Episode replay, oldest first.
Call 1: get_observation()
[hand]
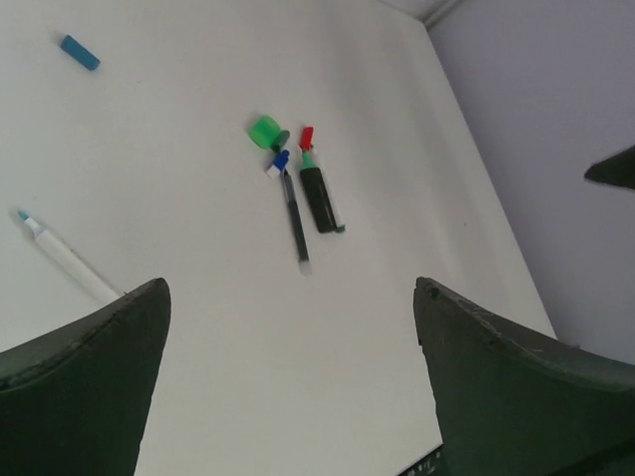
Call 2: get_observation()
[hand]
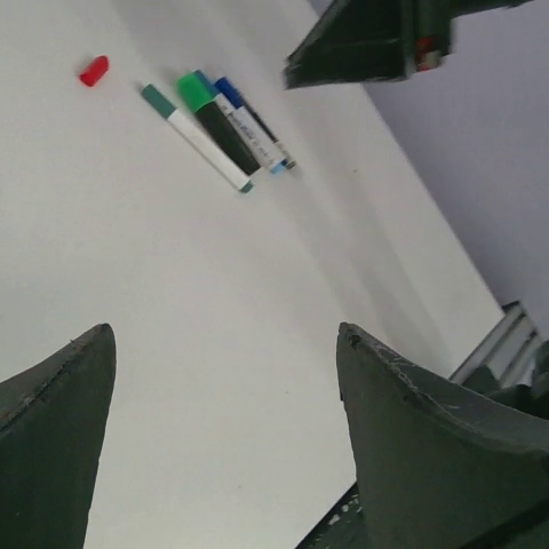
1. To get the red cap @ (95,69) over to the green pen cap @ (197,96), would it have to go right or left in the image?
Right.
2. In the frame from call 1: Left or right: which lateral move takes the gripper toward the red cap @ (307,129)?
Right.
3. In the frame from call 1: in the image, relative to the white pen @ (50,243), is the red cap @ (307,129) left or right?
Right.
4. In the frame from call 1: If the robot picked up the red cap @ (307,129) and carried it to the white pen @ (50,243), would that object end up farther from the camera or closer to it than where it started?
Closer.
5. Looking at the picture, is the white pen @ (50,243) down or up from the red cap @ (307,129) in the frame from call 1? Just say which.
Down.
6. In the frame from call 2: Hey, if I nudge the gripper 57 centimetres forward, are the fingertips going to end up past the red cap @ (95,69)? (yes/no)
Yes.
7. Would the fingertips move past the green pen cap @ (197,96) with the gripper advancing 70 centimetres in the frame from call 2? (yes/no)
Yes.
